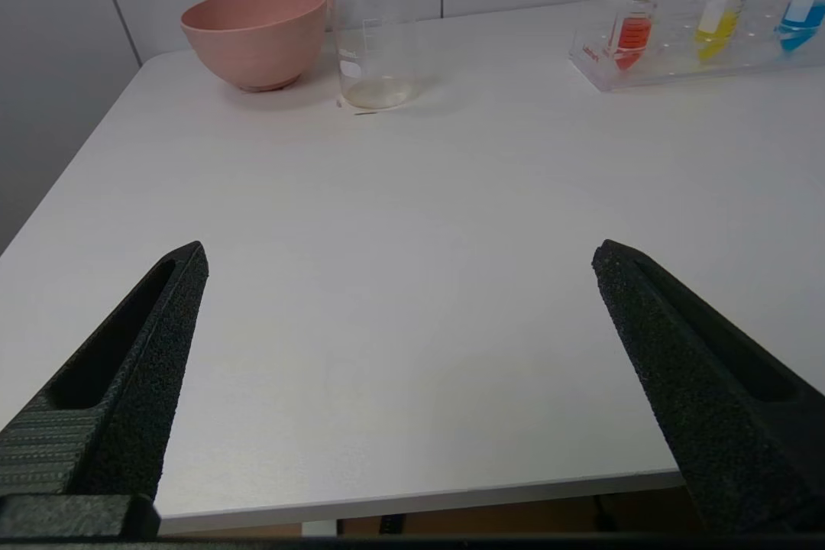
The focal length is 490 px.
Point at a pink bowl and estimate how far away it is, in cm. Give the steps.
Location: (256, 39)
Endpoints: (192, 45), (321, 45)
Size in the image = 321 − 192 = 129 px
Physical size ≈ 12.4 cm
Distance = focal length × physical size ÷ size in the image = 490 × 12.4 ÷ 129 = 47.1 cm
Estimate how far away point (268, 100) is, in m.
0.48
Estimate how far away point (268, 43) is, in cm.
45.4
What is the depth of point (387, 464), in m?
0.22
